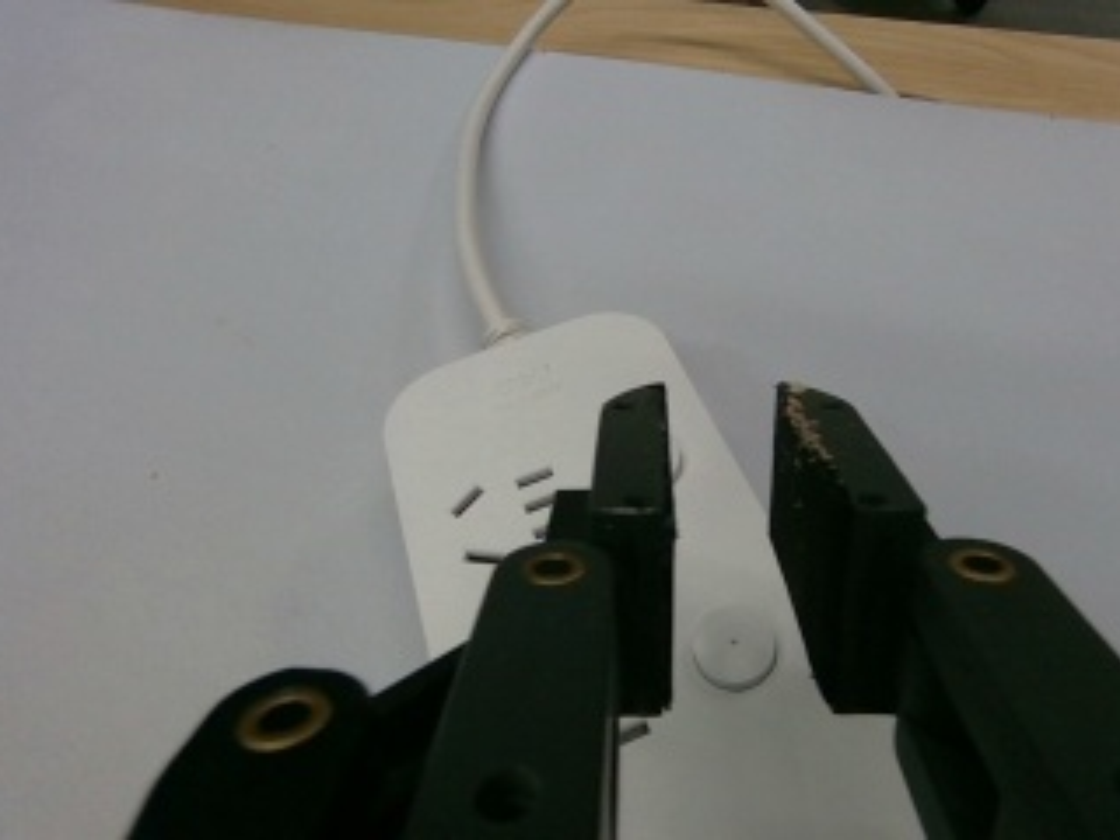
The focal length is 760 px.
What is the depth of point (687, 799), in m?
0.116
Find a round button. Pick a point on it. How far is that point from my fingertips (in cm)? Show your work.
Where the fingertips would meet: at (720, 464), depth ~ 11.2 cm
Round button: at (736, 649), depth ~ 12.9 cm
Ahead = object depth - fingertip depth = 12.9 - 11.2 = 1.7 cm
Right of the fingertips ~ 0.4 cm
Down from the fingertips ~ 3.2 cm
Straight-line distance = sqrt(ahead**2 + right**2 + down**2) = sqrt(1.7**2 + 0.4**2 + 3.2**2) = 3.6 cm
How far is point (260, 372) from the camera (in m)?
0.229
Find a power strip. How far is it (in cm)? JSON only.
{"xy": [747, 764], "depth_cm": 11.8}
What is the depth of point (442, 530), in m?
0.150
